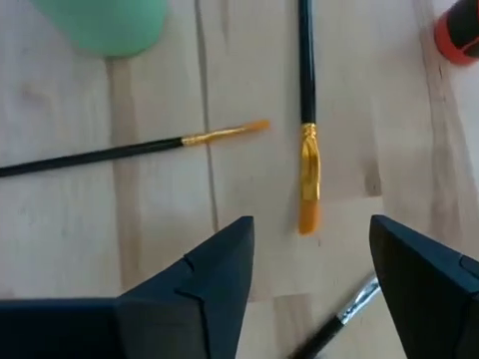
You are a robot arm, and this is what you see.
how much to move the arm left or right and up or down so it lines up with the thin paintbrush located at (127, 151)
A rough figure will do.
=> 3 inches left, 1 inch up
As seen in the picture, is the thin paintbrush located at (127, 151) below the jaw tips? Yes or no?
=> no
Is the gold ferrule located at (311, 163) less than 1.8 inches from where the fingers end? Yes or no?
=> no
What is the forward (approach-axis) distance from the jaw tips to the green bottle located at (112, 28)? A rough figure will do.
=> approximately 2 inches
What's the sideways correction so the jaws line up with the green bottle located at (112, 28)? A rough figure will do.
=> 3 inches left
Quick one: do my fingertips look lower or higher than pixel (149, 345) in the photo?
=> higher
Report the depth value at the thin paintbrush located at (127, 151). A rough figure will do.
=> approximately 6 inches
